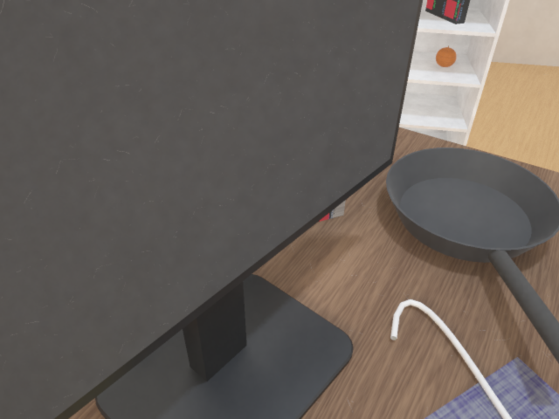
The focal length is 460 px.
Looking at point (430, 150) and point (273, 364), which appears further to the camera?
point (430, 150)

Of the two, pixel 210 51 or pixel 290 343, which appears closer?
pixel 210 51

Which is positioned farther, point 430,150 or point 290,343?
point 430,150

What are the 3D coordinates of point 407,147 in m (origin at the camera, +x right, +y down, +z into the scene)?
(0.230, -0.112, 0.822)

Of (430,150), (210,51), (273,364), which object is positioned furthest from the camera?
(430,150)

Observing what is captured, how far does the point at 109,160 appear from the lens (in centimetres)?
24.7

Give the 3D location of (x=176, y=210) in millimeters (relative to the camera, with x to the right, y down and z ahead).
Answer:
(-66, 1, 302)

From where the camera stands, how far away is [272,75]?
318mm

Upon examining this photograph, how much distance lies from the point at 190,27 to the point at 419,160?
1.795 feet

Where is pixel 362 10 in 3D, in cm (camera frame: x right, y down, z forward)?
(6.7, -16.0, 36.7)

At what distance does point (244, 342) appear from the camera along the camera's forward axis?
0.48 metres

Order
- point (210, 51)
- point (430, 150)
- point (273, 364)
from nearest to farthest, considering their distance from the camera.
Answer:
point (210, 51) → point (273, 364) → point (430, 150)

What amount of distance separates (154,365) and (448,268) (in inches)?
14.61

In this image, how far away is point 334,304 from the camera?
0.54m

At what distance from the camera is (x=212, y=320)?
0.41 meters

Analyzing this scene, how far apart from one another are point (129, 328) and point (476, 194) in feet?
1.88

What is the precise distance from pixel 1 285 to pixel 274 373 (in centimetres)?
29.1

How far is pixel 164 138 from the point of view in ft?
0.88

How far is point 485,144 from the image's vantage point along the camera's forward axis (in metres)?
2.43

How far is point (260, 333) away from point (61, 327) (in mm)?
256

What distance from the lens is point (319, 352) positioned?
477mm

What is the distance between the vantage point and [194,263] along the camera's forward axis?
1.114ft

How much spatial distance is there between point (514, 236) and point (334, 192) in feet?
1.05
